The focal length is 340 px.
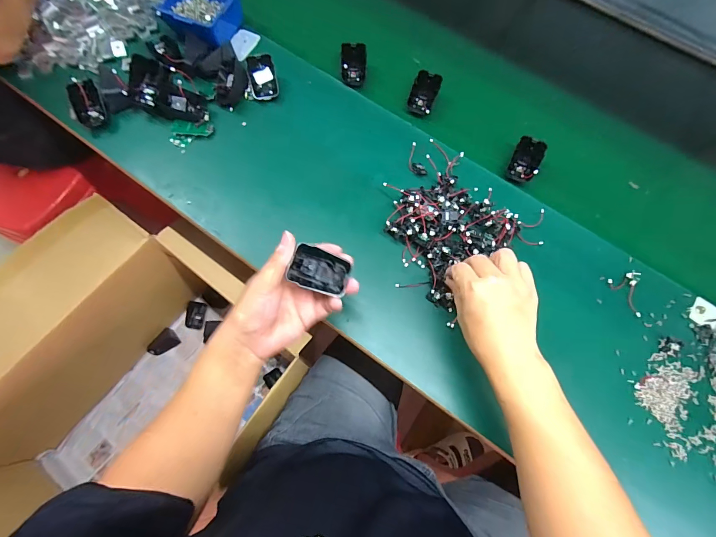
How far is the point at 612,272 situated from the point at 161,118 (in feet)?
2.400

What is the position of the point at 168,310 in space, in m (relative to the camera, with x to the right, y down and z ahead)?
(-0.444, 0.098, 0.802)

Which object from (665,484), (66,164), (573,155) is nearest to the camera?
(665,484)

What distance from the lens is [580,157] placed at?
54.4 cm

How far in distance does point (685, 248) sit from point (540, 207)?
269 mm

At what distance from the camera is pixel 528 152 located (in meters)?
0.535

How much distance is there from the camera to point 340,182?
527 mm

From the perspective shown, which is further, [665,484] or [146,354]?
[146,354]

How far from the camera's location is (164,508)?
0.321m

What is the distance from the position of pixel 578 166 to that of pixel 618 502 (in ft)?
1.521

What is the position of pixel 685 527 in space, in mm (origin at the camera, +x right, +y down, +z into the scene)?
(386, 306, 403)

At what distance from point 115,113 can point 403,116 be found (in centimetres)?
45.7

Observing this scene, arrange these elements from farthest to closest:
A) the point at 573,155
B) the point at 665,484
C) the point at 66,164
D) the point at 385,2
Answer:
the point at 66,164
the point at 385,2
the point at 573,155
the point at 665,484

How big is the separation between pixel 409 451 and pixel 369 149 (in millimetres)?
915

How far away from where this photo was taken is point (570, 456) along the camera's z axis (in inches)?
12.30

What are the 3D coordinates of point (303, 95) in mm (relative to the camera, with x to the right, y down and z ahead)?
(-89, -283, 559)

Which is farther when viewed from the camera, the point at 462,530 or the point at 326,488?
the point at 462,530

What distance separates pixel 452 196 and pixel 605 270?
0.247 metres

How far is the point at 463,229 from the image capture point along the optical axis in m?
0.486

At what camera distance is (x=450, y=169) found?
21.06 inches

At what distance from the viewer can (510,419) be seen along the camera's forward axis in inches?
13.53

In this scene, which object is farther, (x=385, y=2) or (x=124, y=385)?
(x=124, y=385)

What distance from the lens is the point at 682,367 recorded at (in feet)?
1.497
